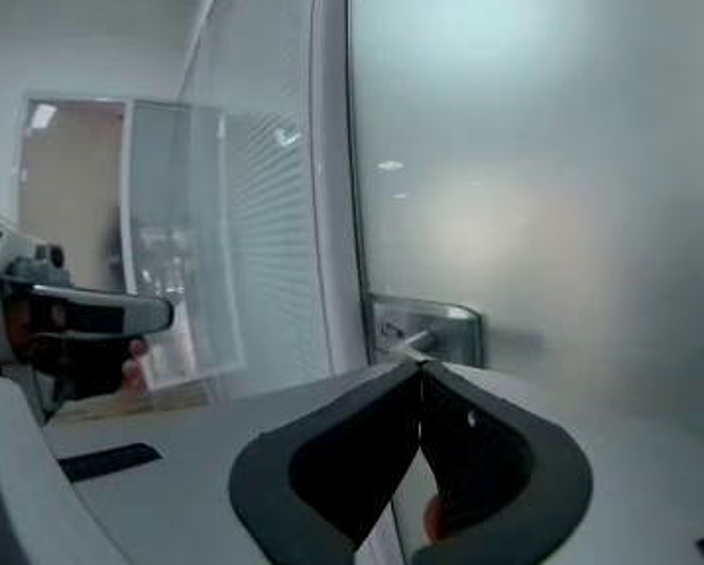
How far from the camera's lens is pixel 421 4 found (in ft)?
0.715

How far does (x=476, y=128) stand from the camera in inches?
8.39

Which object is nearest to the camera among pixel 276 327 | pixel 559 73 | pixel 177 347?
pixel 559 73

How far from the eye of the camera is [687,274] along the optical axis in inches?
4.49

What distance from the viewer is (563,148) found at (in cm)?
16.1

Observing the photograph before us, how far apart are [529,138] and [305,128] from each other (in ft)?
0.971

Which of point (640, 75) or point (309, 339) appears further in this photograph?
point (309, 339)

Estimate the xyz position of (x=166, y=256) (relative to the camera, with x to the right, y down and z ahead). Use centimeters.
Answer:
(-145.1, -14.7, 222.2)

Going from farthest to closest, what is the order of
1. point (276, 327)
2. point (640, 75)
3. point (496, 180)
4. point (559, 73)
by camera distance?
point (276, 327)
point (496, 180)
point (559, 73)
point (640, 75)

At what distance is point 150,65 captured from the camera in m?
1.865

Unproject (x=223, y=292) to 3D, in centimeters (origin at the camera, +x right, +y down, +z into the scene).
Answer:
(-42.7, 4.1, 99.5)

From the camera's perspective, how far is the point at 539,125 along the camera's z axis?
0.555ft

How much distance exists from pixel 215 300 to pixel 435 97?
1.106 m

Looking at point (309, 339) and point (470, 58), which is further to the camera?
point (309, 339)

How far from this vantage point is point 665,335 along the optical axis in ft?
0.434

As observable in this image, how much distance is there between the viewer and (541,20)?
13.8cm

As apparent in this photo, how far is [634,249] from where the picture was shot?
5.48 inches

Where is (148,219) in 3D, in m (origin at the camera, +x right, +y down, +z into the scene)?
(-1.581, -0.412, 2.118)

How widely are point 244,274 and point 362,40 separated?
23.27 inches

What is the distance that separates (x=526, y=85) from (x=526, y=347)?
0.215m

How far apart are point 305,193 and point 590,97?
34.9 cm

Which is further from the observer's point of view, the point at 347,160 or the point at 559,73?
the point at 347,160

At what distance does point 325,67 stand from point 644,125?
369 millimetres
